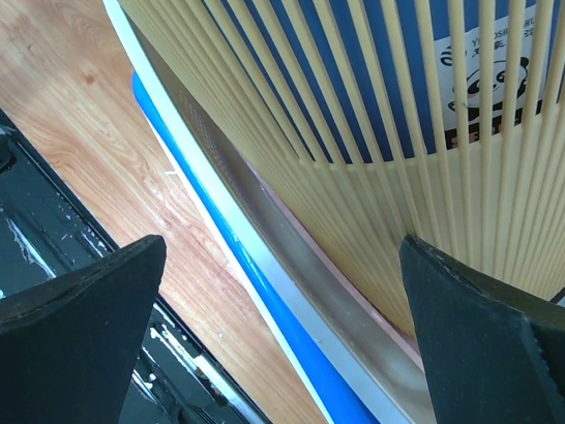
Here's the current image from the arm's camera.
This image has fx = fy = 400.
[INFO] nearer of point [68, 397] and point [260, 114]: point [68, 397]
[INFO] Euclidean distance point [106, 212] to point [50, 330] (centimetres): 44.0
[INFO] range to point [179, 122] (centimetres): 21.2
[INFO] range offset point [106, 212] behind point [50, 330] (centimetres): 40.7
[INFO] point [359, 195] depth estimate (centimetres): 13.5
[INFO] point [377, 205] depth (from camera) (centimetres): 13.4
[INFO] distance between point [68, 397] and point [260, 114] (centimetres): 8.8
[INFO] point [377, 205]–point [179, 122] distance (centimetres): 12.5
